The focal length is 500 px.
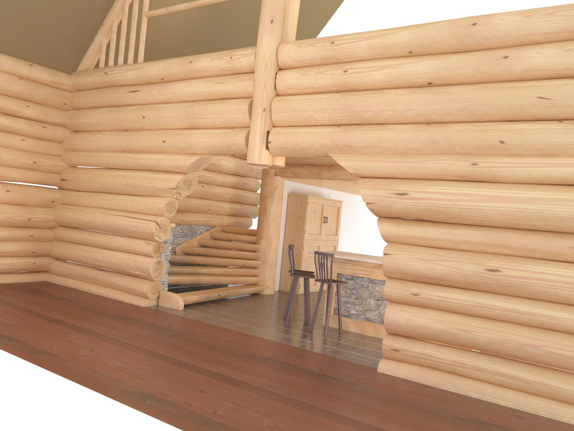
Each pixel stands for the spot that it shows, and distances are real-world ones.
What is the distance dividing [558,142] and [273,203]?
7.01 meters

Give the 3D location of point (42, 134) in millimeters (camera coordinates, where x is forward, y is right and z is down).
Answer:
(10084, -4952, -1632)

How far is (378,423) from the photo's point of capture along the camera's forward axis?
464cm

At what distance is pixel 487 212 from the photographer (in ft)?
18.7

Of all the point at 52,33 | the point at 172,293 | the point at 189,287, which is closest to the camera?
the point at 172,293

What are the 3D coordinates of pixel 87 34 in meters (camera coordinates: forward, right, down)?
(10.16, -4.07, -3.70)

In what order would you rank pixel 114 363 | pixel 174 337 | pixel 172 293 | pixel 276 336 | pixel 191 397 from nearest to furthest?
pixel 191 397, pixel 114 363, pixel 174 337, pixel 276 336, pixel 172 293

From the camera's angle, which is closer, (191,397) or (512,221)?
(191,397)

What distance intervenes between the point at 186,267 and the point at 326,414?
6.36 metres

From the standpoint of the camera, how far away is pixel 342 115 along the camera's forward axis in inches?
272

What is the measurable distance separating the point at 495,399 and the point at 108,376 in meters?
4.20

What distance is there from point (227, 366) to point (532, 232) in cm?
384

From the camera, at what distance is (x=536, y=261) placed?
5510mm

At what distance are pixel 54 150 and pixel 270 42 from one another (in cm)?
557

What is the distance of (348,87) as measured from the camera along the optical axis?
22.9 feet

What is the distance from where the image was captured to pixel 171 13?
36.0 ft

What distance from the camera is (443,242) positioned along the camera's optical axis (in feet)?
20.0

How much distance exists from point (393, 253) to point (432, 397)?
176 centimetres

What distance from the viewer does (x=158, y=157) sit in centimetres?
890

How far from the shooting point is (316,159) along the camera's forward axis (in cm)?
1004

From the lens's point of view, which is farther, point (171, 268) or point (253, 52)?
point (171, 268)

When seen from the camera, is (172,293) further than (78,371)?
Yes

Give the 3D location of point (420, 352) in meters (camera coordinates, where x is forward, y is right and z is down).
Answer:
(6.08, 1.63, 1.67)
